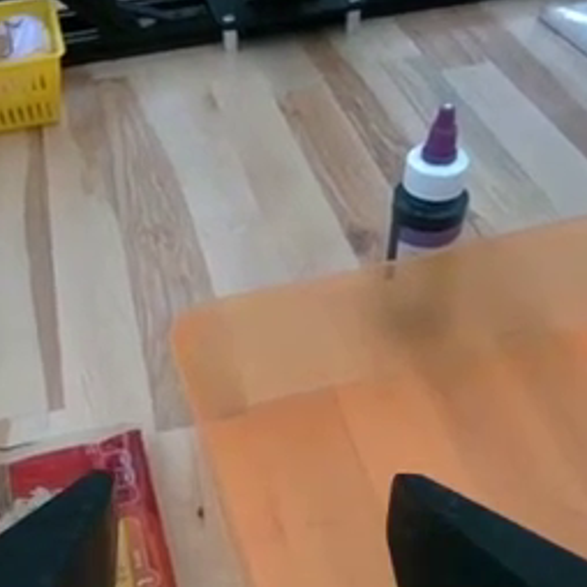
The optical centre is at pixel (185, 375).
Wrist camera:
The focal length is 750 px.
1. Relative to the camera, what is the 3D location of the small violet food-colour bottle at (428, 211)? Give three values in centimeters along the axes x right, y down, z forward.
(11.4, -7.7, 34.7)
